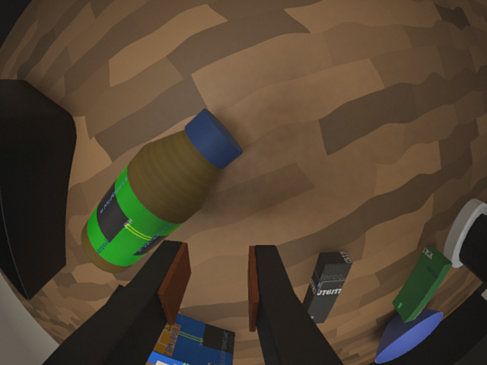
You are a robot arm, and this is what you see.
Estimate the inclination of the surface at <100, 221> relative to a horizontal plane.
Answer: approximately 28 degrees
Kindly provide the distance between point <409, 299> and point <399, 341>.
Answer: approximately 0.133 m
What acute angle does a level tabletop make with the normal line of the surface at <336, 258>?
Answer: approximately 0 degrees
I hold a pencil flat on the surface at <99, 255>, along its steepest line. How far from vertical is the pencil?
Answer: approximately 85 degrees
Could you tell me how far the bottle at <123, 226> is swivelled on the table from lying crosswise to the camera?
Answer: approximately 40 degrees
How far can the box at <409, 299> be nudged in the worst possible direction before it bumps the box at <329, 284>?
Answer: approximately 0.104 m
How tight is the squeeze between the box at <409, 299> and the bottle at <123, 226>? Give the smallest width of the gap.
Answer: approximately 0.213 m
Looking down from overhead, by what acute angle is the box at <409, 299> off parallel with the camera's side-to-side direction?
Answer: approximately 82 degrees
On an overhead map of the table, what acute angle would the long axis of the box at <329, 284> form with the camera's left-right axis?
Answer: approximately 86 degrees
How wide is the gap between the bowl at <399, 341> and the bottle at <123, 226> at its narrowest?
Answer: approximately 0.264 m
